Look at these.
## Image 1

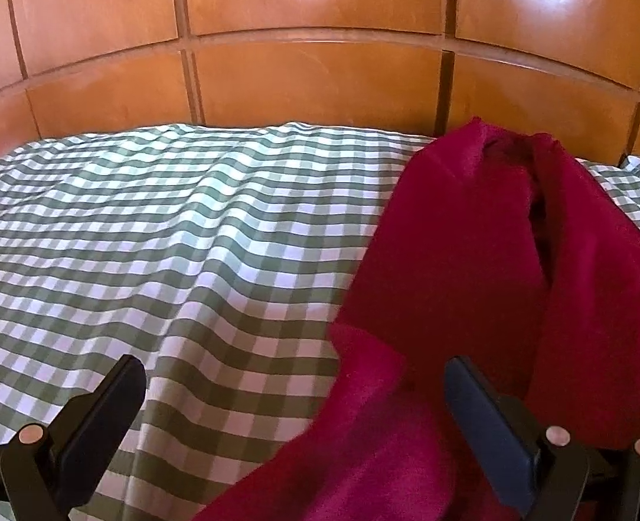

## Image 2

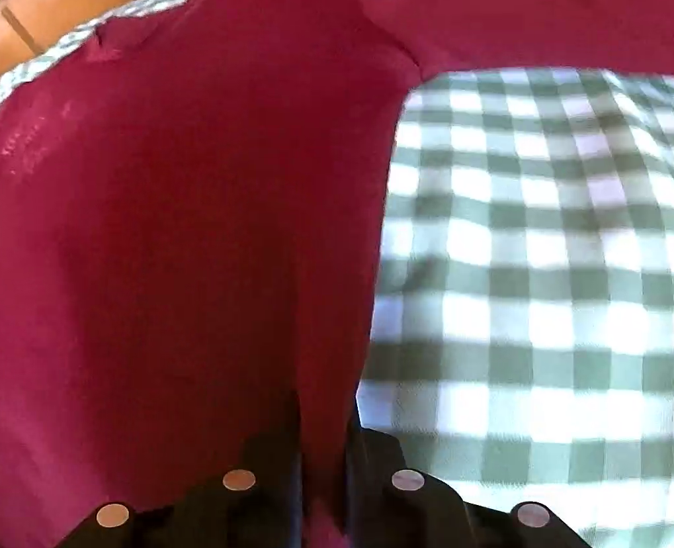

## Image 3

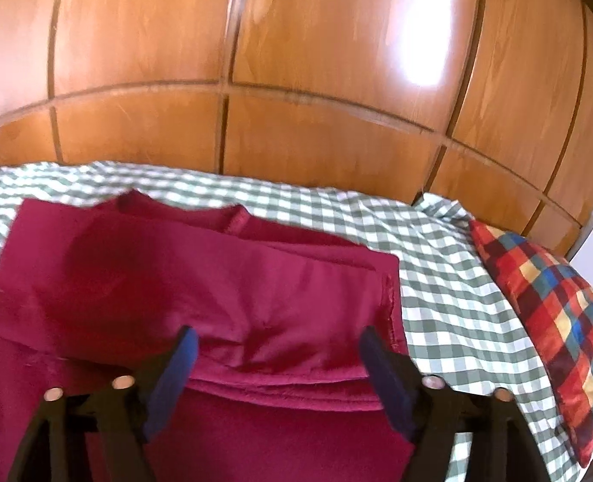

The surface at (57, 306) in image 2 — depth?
161 mm
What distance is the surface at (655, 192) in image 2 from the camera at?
124 mm
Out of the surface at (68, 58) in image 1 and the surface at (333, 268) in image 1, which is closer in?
The surface at (333, 268) in image 1
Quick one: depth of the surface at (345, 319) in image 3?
197 mm
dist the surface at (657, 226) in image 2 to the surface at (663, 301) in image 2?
30 mm
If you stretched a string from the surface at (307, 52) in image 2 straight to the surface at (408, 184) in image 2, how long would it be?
103 mm
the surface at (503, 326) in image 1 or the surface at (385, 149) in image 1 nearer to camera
The surface at (503, 326) in image 1
